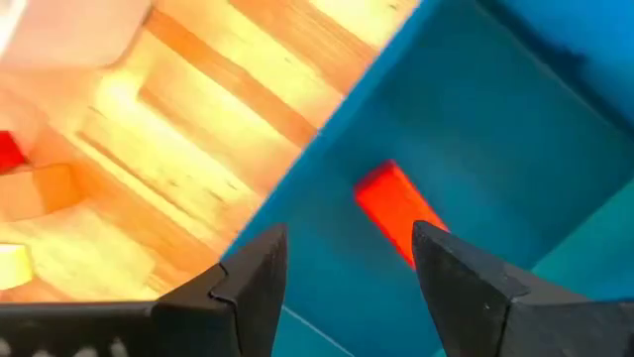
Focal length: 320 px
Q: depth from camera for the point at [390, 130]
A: 206 millimetres
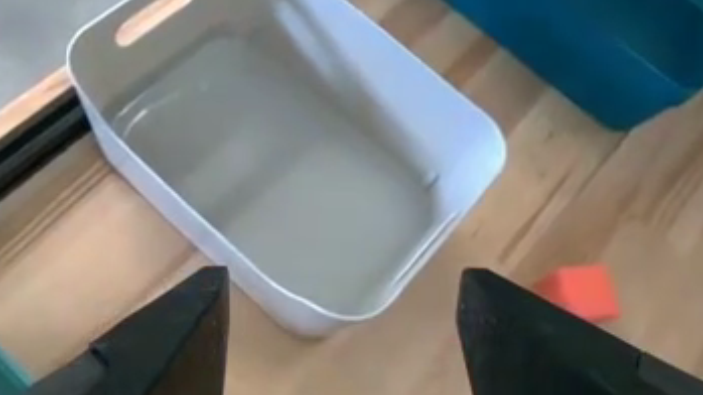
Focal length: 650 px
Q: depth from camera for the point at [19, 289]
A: 320 millimetres
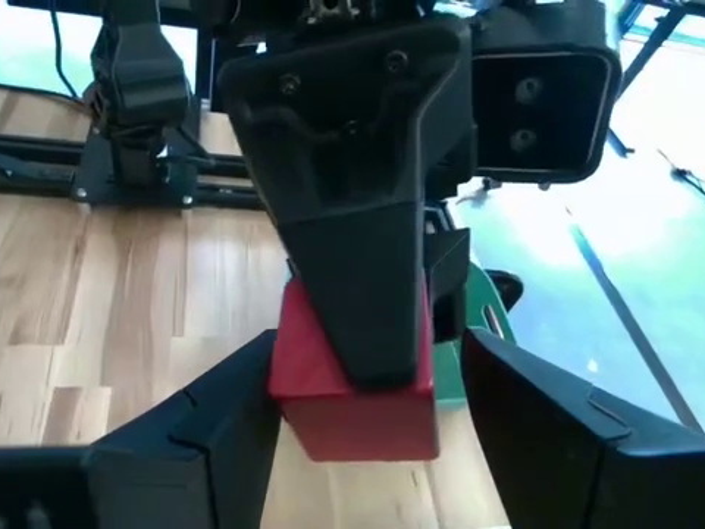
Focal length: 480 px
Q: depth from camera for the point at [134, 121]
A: 436 millimetres
